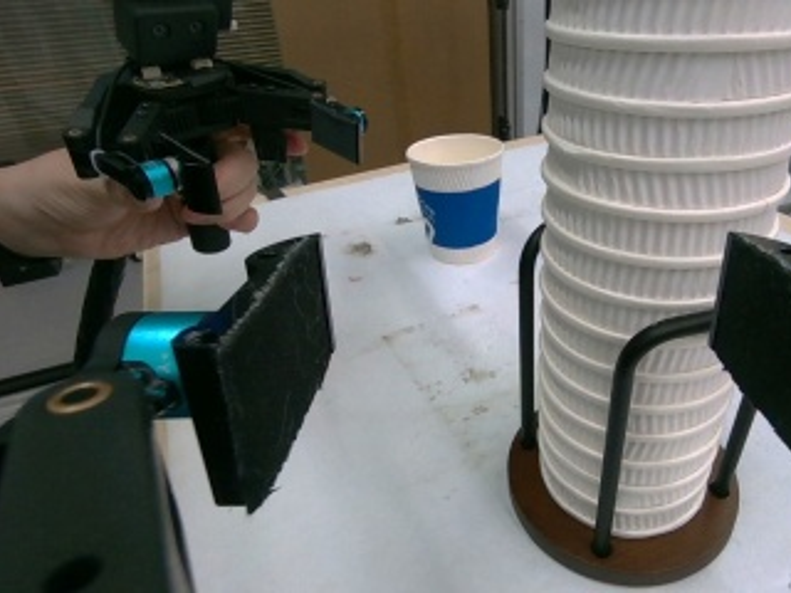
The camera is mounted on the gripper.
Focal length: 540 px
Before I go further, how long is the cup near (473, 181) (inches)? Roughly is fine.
5 inches
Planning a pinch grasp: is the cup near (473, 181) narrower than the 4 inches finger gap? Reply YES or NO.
YES
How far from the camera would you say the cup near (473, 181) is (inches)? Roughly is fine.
17 inches
